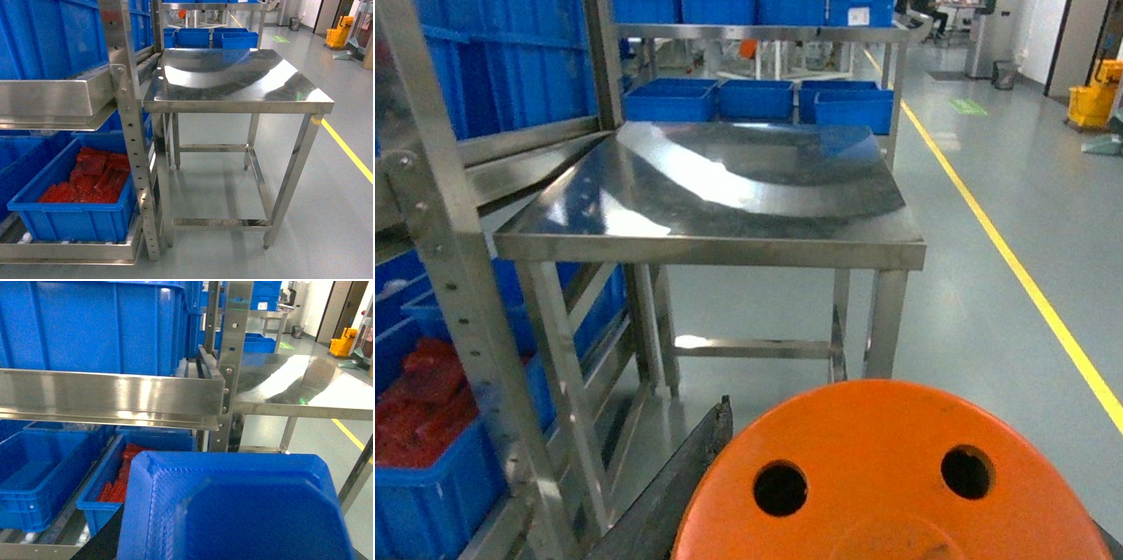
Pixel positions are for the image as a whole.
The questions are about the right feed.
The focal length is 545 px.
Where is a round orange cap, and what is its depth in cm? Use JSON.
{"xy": [875, 543], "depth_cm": 6.6}
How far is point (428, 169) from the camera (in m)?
0.562
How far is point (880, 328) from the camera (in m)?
0.769
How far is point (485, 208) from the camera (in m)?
0.684
